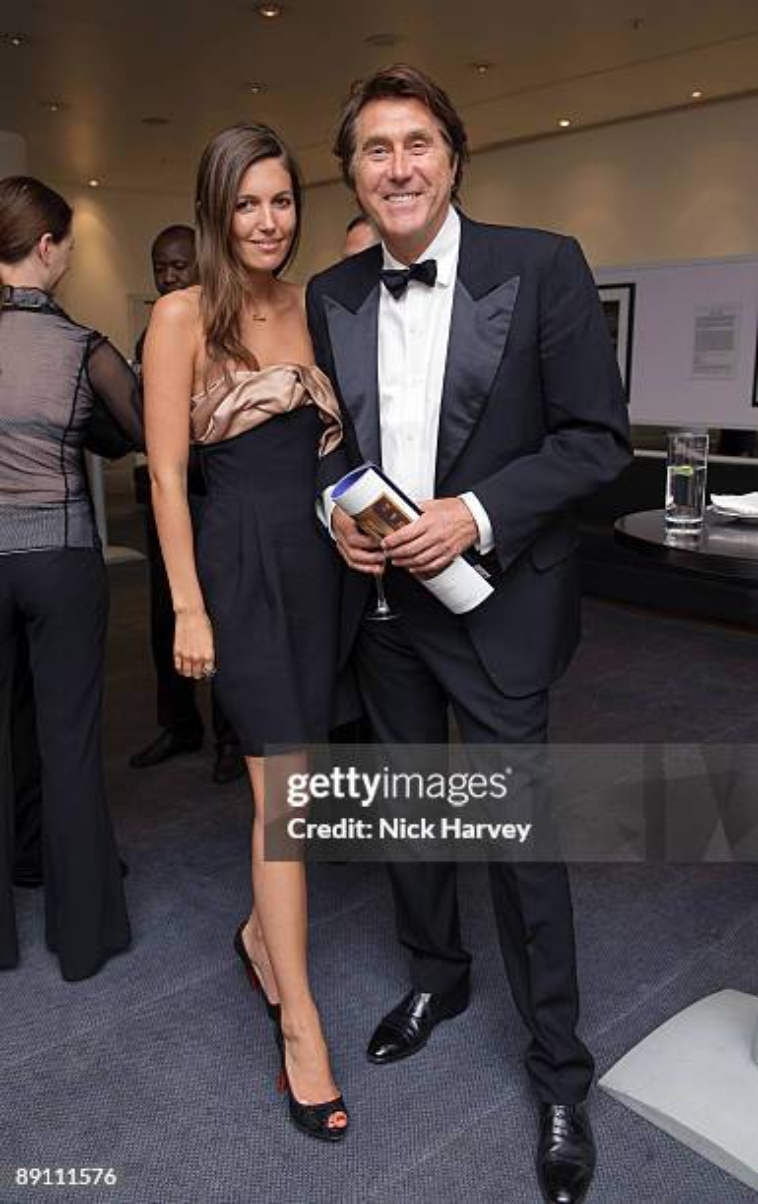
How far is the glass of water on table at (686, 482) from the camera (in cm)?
225.8
